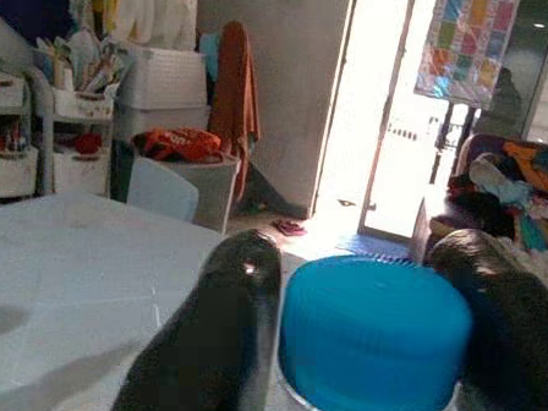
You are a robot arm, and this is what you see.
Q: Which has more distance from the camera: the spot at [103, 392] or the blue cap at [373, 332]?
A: That's the spot at [103, 392].
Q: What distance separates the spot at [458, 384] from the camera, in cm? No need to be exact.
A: It's roughly 8 cm from the lens.
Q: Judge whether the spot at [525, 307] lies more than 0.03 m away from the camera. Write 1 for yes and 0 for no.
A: 1
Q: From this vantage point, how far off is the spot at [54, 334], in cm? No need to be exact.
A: Its depth is about 42 cm.
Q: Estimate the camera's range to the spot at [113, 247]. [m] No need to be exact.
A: 0.60 m.
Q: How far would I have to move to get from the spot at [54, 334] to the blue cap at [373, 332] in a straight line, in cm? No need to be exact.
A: They're about 41 cm apart.
